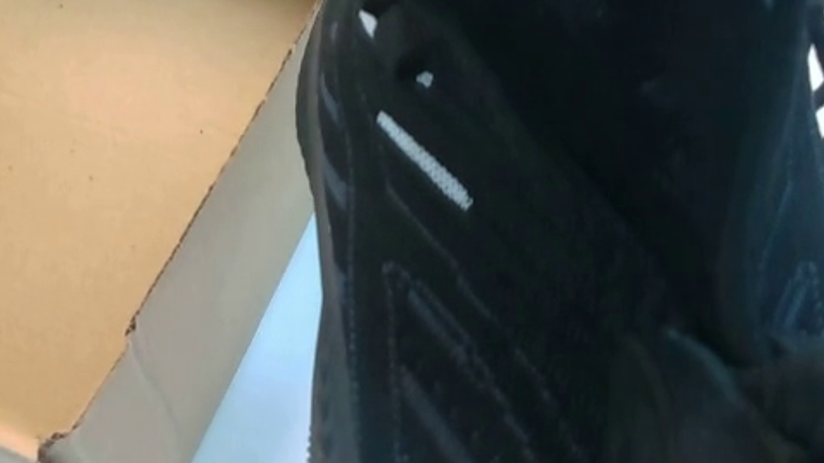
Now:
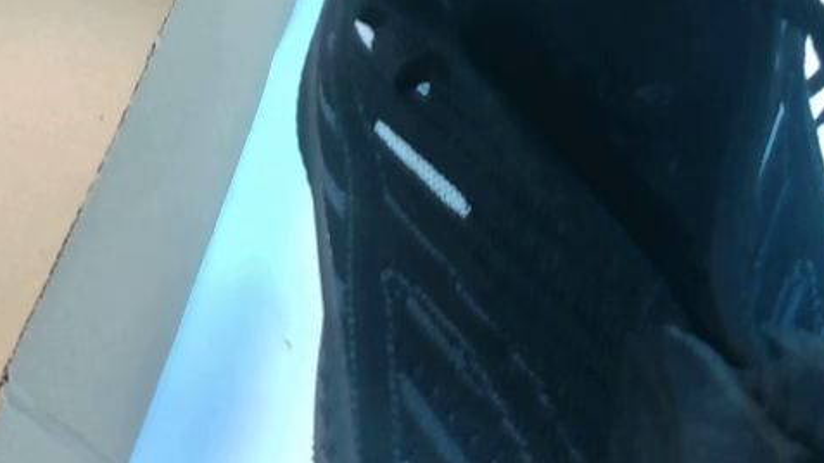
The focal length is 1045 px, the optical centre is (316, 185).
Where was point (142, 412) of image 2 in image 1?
[215, 406]
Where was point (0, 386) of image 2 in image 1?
[129, 332]
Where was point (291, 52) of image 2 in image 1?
hidden
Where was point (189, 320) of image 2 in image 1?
[265, 328]
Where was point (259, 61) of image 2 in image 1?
hidden
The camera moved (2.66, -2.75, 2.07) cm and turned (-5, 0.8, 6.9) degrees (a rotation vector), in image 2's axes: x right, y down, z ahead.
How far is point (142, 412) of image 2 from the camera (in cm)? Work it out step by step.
Match in image 1: (215, 406)
Lens distortion: small
Corrected for the turn = (215, 406) rotated by (5, -0.8, -6.9) degrees = (223, 324)
Parallax in y = 324 - 412 = -88 px
Pixels from centre = 324 - 185 = 139 px
Depth = (focal length × move down - pixels from centre × move ahead) / parallax = (1045 × (-2.75) - 139 × 2.07) / (-88) = (-2873.75 - 287.73) / (-88) = -3161.48 / (-88) = 35.9 cm
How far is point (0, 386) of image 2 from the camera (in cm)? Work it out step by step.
Match in image 1: (129, 332)
Lens distortion: small
Corrected for the turn = (129, 332) rotated by (5, -0.8, -6.9) degrees = (129, 262)
Parallax in x = 129 - 0 = 129 px
Pixels from centre = 129 - 316 = -187 px
Depth = (focal length × move right - pixels from centre × move ahead) / parallax = (1045 × 2.66 - (-187) × 2.07) / 129 = (2779.7 - (-387.09)) / 129 = 3166.79 / 129 = 24.5 cm
